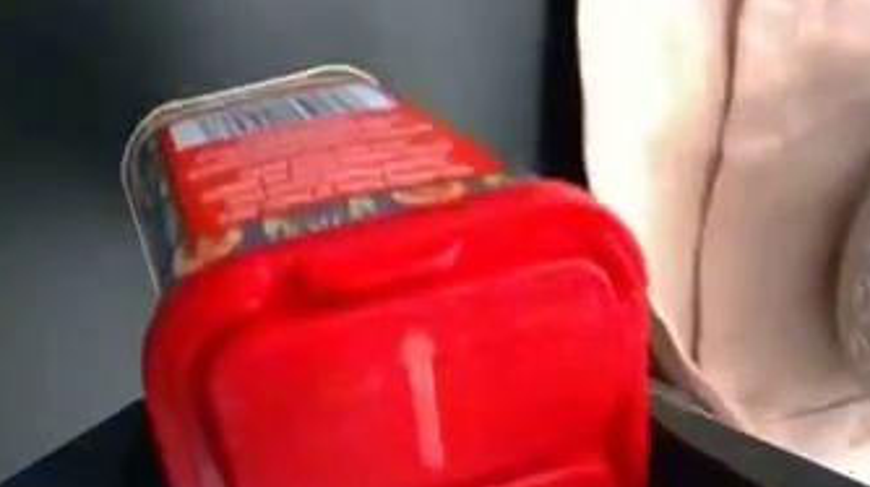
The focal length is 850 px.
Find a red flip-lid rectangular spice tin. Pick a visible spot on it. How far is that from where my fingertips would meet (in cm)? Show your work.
Where the fingertips would meet: pixel (391, 442), depth ≈ 10.9 cm
Red flip-lid rectangular spice tin: pixel (371, 391), depth ≈ 7.6 cm
Forward = object depth − fingertip depth = 7.6 − 10.9 = -3.3 cm
Right of the fingertips ≈ -0.5 cm
Down from the fingertips ≈ -1.0 cm
Distance = √(forward² + right² + down²) = √((-3.3)² + (-0.5)² + (-1.0)²) = 3.5 cm
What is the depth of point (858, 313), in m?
0.169
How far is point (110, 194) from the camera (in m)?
0.148
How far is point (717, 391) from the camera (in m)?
0.185
